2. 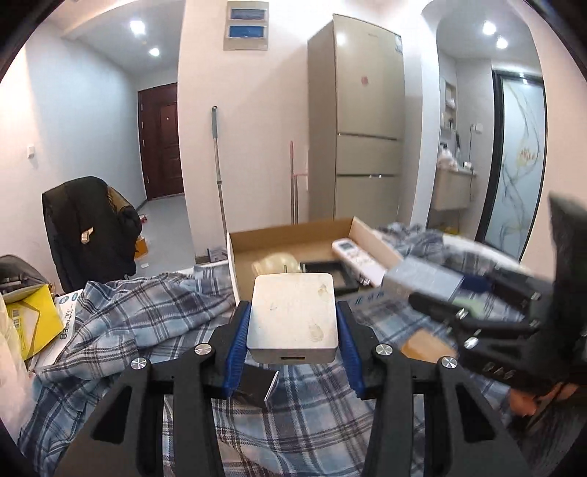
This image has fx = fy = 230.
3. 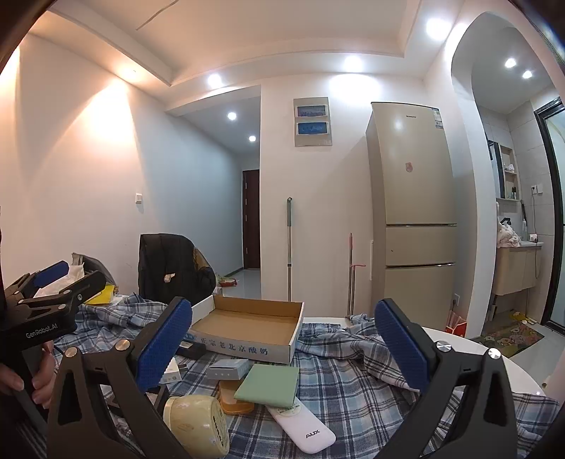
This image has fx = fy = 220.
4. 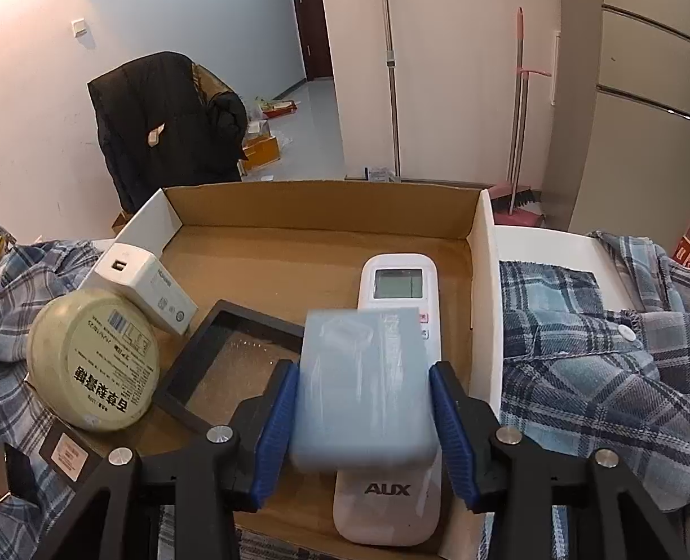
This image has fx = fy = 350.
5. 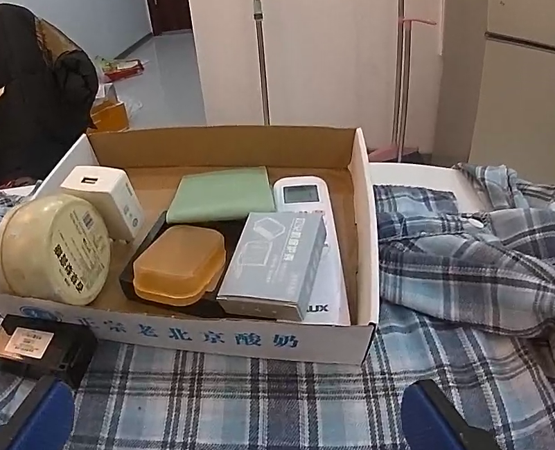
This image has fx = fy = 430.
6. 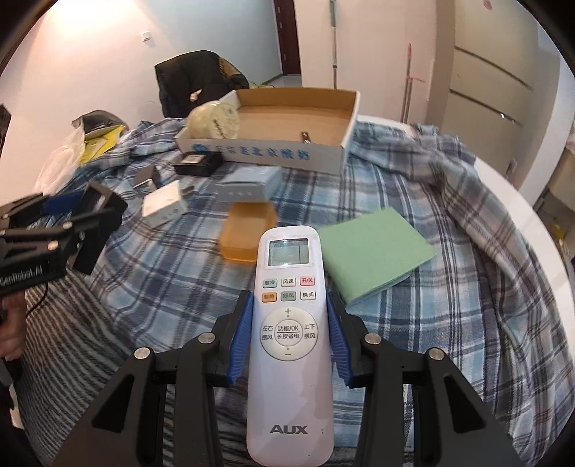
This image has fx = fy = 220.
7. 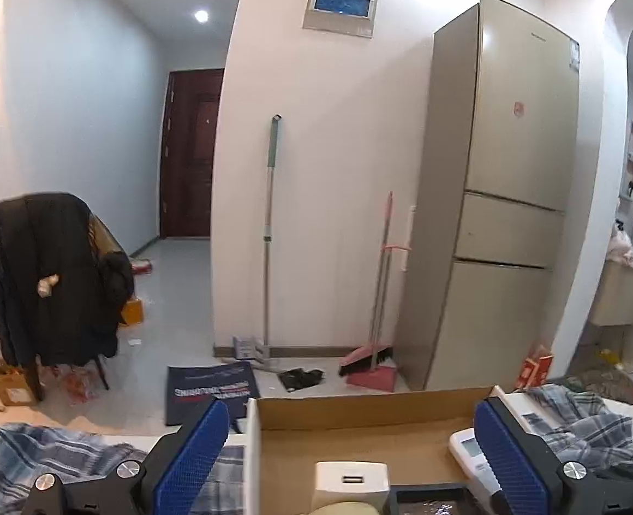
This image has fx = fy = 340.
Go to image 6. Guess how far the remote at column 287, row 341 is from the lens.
10 cm.

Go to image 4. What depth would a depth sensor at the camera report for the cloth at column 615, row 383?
11 cm.

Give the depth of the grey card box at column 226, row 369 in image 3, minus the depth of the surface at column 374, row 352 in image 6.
17 cm.

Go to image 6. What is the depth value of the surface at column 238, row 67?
231 cm.

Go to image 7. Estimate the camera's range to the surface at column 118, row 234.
285 cm.

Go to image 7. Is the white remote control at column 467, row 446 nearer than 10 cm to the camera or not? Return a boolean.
False

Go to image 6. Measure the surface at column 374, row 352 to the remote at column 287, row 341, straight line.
4 cm.

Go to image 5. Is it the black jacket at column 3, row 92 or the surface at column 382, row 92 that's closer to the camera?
The black jacket at column 3, row 92.

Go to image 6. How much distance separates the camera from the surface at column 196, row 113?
25 cm.

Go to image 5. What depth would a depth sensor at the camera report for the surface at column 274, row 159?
35 cm.

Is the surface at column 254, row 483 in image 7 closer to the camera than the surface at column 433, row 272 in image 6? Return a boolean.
False

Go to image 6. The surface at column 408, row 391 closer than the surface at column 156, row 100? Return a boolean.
True

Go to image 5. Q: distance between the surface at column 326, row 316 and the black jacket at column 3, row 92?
138 cm.

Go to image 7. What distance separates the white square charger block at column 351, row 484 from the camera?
16 cm.

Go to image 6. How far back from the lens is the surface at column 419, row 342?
13 cm.

